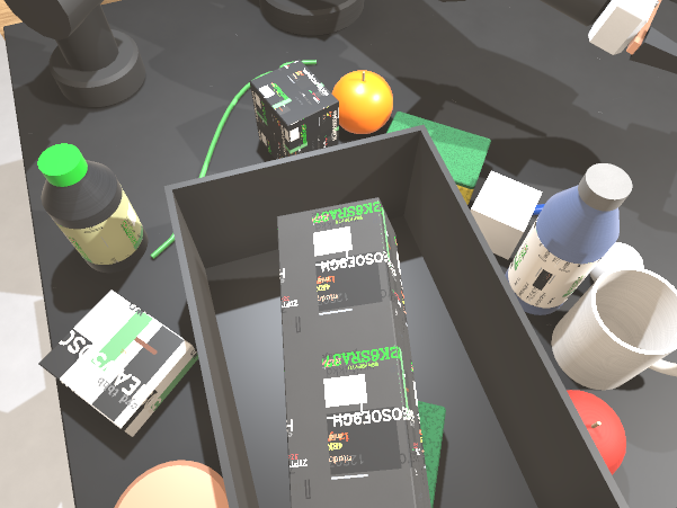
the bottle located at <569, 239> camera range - 0.381 meters
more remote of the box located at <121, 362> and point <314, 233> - The box located at <121, 362>
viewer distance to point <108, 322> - 0.437 meters
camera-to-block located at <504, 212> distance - 0.470 meters
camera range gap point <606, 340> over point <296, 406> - 0.058 meters
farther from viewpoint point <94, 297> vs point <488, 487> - Point <94, 297>
